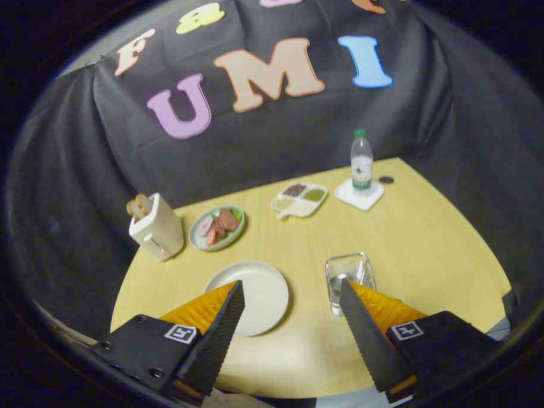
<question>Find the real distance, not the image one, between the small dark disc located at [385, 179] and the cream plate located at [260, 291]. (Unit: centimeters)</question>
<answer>58.6 centimeters</answer>
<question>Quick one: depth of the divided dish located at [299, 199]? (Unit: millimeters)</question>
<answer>650 millimeters</answer>
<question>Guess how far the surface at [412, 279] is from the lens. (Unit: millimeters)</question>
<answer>301 millimeters</answer>
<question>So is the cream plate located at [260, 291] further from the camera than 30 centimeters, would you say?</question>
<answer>yes</answer>
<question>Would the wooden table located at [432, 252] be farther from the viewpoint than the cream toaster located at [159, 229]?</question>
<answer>no</answer>
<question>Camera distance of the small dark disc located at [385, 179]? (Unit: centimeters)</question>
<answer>60.9 centimeters</answer>
